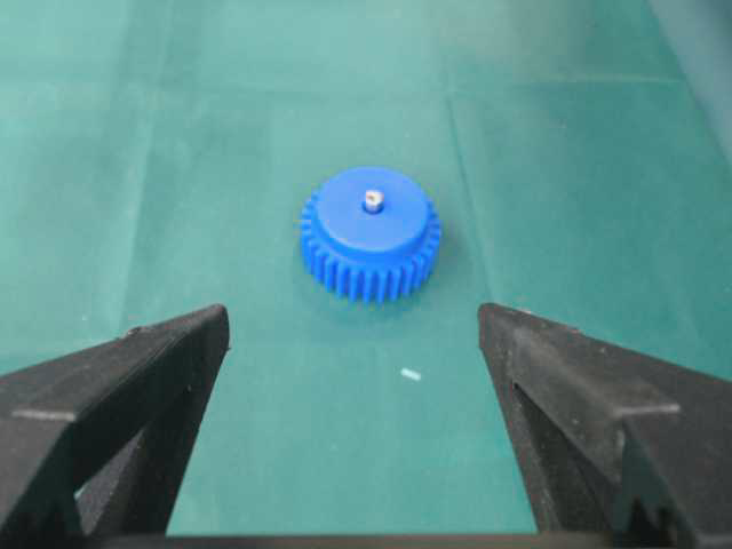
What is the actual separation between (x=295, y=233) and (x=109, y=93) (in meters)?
0.206

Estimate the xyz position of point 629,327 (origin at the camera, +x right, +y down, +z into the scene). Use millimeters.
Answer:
(175, 27, 485)

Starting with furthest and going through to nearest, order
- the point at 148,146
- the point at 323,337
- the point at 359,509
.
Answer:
the point at 148,146, the point at 323,337, the point at 359,509

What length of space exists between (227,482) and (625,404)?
34.3cm

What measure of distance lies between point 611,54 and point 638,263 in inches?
9.48

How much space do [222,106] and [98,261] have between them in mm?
170

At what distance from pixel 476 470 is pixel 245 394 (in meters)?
0.140

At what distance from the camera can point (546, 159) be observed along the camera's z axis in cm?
57.4

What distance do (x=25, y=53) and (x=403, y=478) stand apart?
1.536ft

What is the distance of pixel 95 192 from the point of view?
1.717 feet

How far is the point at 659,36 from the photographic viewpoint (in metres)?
0.685

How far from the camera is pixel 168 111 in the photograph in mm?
578

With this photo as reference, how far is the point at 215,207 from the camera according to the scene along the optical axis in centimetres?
52.2

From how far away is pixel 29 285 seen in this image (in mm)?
472

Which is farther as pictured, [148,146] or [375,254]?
[148,146]

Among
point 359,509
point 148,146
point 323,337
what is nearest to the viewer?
point 359,509

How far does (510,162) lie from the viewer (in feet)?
1.865

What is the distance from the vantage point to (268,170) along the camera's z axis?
21.51 inches

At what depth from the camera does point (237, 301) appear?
18.76 inches

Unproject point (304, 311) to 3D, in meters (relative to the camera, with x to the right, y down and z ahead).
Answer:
(-0.036, 0.017, 0.477)

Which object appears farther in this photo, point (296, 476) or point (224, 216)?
point (224, 216)

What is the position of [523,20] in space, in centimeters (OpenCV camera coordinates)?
(14.9, -24.5, 68.4)
